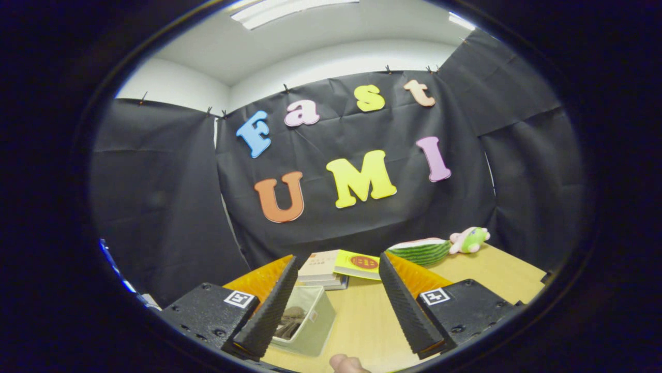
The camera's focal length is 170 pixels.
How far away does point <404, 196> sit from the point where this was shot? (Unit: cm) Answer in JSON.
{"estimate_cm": 90.8}
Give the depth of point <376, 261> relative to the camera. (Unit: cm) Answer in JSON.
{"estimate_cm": 68.5}
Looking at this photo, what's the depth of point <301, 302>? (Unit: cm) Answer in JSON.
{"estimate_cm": 41.9}
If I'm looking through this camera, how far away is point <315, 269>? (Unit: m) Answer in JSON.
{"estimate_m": 0.650}
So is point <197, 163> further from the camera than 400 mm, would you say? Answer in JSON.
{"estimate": true}
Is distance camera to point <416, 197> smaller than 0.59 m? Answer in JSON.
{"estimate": false}
